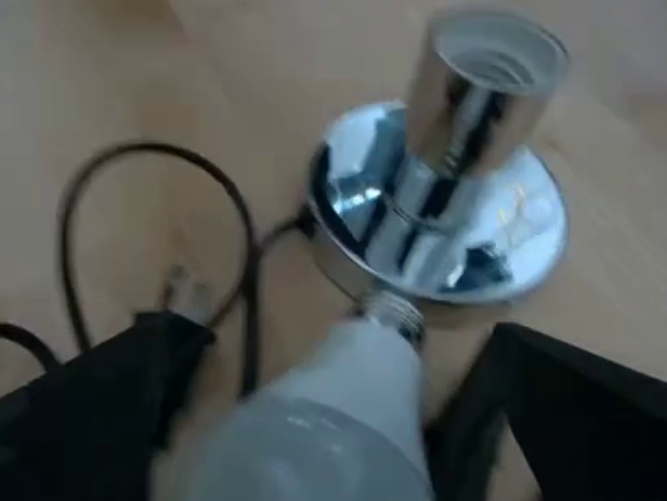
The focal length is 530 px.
Prompt: Depth to the spot at pixel (77, 185), please. Round it.
Response: 0.21 m

Prompt: Pick the nearer of the spot at pixel (581, 305) and the spot at pixel (162, 464).
Response: the spot at pixel (162, 464)

Prompt: Relative to the camera, is the spot at pixel (276, 212) farther off than the spot at pixel (463, 85)?
Response: yes

Prompt: checking depth order, the silver socket at (446, 160) or the spot at pixel (514, 363) nearer the camera?
Response: the spot at pixel (514, 363)

Prompt: Let me know the depth of the spot at pixel (600, 39). Round it.
Response: 0.31 m

Prompt: Estimate, in the real 3D scene, the distance from the silver socket at (446, 160) to the spot at pixel (276, 212). Round it.
Response: 0.07 m

Prompt: how far between the spot at pixel (162, 464) and the spot at pixel (581, 305)
Round it.
Response: 0.15 m

